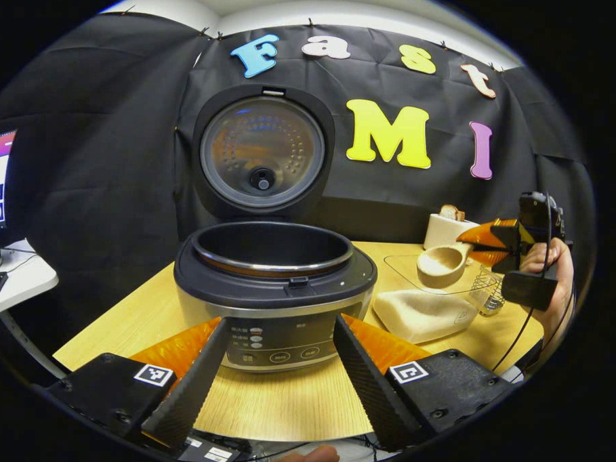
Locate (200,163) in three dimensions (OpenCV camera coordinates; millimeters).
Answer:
(-146, -108, 259)

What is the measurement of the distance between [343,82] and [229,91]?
64.6 centimetres

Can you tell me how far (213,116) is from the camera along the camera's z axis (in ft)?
0.79

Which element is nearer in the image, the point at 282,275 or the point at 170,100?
the point at 282,275

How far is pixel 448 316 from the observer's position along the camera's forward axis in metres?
0.25

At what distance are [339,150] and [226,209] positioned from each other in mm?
538

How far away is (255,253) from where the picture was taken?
0.31 metres

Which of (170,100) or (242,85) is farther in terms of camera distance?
(170,100)

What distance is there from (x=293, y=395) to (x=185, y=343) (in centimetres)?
15.3

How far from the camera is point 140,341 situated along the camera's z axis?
0.18 m

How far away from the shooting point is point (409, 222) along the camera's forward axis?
2.459 ft

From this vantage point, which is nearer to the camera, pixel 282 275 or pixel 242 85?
pixel 282 275

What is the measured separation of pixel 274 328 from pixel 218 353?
4.8cm

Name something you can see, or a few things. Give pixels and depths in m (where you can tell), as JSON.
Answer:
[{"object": "rice cooker", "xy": [274, 290], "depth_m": 0.149}, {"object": "table", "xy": [284, 405]}, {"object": "rice container", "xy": [427, 311], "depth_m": 0.274}]

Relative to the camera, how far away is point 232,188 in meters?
0.30

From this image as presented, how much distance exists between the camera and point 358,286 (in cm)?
16.7

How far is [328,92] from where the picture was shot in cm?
65.2

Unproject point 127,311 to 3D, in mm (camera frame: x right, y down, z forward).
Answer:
(-286, 151, 233)
